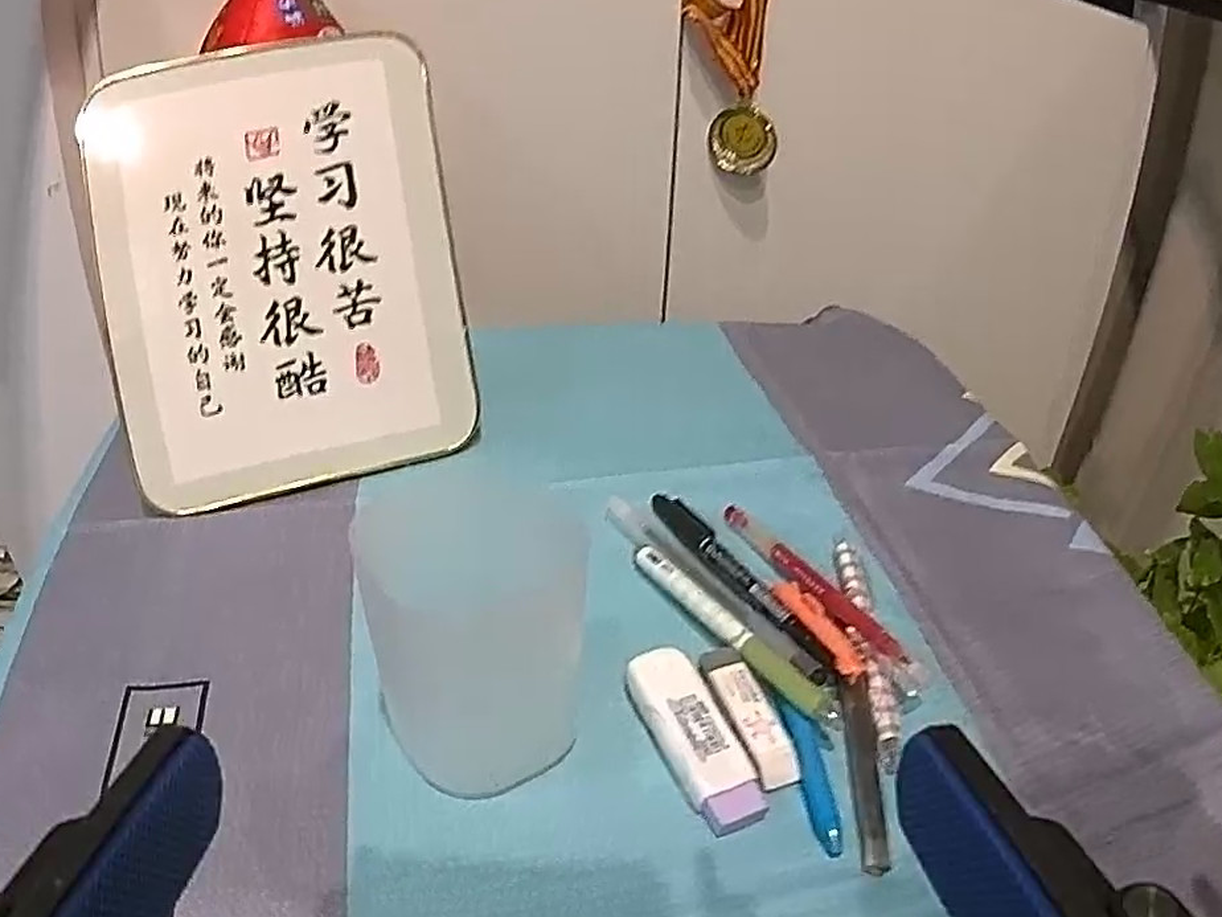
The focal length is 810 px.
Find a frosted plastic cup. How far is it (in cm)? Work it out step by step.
Pixel: (495, 679)
Edge pixels: (369, 632), (582, 632)
Apparent span = 582 - 369 = 213 px
Real span ≈ 6.7 cm
Distance = focal length · real span / apparent span = 810 · 6.7 / 213 = 25.5 cm
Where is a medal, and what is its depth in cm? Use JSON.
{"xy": [745, 142], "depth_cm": 66.0}
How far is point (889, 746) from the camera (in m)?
0.292
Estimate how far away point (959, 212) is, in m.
0.724
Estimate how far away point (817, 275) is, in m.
0.762
